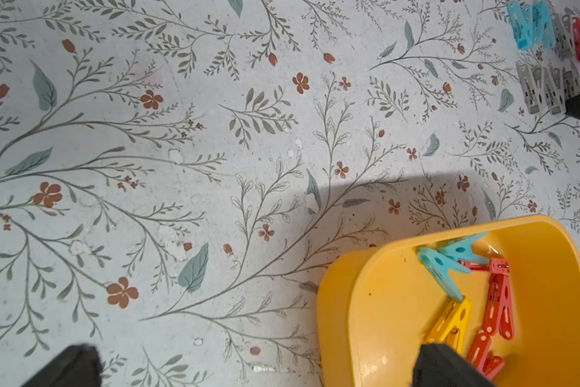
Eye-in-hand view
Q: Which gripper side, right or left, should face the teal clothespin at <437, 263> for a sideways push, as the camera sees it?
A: right
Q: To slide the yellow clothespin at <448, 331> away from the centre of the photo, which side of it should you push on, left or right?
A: left
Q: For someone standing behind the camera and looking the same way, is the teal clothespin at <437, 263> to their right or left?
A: right
